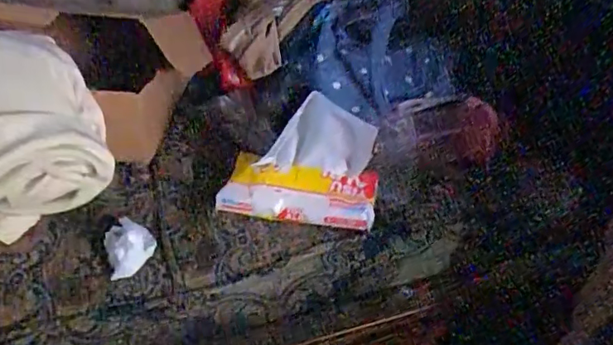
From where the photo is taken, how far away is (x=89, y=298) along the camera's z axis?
48.7 cm

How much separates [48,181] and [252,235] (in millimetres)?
214

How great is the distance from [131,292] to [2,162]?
6.78 inches

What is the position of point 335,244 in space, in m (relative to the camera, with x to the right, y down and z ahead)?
(0.033, 0.080, 0.567)

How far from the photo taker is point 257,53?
806mm

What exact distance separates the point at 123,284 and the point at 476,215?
39.8 centimetres

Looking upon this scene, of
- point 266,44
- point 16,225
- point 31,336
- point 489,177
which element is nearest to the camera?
point 31,336

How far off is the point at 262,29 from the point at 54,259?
0.432 m

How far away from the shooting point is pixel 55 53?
0.550 metres

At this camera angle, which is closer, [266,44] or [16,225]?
[16,225]

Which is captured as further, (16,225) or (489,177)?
(489,177)

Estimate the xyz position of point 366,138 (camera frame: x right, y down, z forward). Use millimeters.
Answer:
(70, -40, 597)

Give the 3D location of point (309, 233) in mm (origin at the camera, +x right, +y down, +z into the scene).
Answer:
(3, 68, 570)

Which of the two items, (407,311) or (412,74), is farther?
(412,74)

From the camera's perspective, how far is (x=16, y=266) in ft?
1.648

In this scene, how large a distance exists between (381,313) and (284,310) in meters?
0.106

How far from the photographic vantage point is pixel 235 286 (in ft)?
1.724

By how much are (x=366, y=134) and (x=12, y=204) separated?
1.257 feet

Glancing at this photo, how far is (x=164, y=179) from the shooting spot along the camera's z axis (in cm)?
63.5

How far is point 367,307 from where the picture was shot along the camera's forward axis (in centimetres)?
55.5

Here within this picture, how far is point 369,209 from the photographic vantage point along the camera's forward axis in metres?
0.576

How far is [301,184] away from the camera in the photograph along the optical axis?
57.5 centimetres

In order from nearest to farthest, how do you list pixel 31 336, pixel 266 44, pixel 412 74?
pixel 31 336 → pixel 412 74 → pixel 266 44
